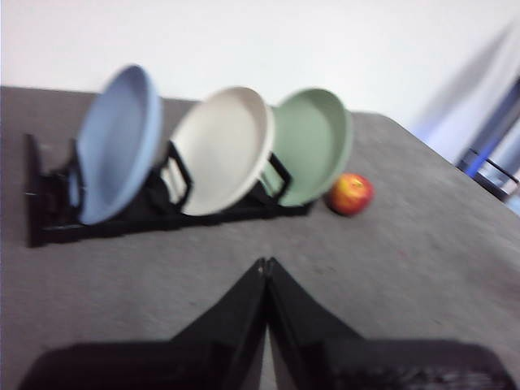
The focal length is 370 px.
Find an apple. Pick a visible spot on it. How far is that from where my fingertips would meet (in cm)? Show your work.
Where the fingertips would meet: pixel (265, 270), depth ≈ 13.3 cm
Apple: pixel (349, 193), depth ≈ 61.9 cm
Ahead = object depth - fingertip depth = 61.9 - 13.3 = 48.6 cm
Right of the fingertips ≈ 14.1 cm
Down from the fingertips ≈ -3.0 cm
Straight-line distance = √(ahead² + right² + down²) = √(48.6² + 14.1² + (-3.0)²) = 50.7 cm
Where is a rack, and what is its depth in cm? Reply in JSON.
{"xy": [49, 219], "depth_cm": 43.1}
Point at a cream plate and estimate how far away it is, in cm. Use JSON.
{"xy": [222, 149], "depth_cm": 54.0}
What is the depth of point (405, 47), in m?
1.041
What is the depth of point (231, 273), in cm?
47.6
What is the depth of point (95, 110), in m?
0.501
